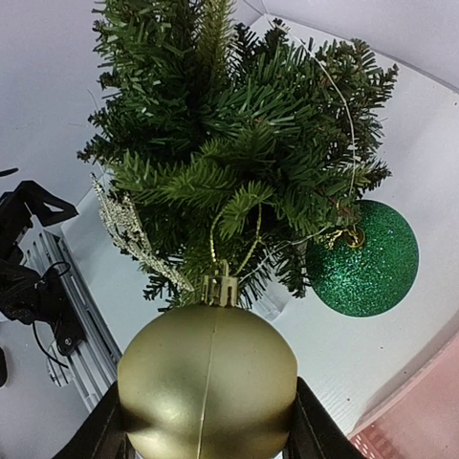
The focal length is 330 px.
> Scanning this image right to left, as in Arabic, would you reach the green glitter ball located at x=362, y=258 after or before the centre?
before
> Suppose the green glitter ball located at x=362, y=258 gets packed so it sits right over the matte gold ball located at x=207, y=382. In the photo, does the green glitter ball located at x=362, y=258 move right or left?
left
